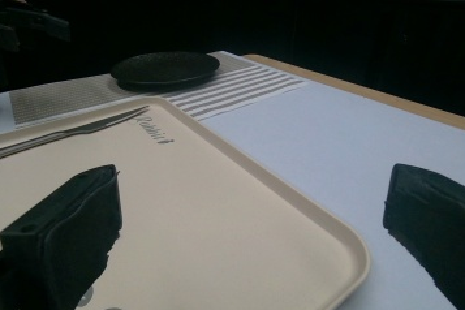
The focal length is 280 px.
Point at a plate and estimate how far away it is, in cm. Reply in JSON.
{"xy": [166, 69], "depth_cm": 54.3}
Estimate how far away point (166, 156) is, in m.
0.314
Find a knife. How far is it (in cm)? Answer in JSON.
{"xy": [48, 140], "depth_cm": 34.9}
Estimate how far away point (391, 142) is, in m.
0.332
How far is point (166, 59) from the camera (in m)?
0.580
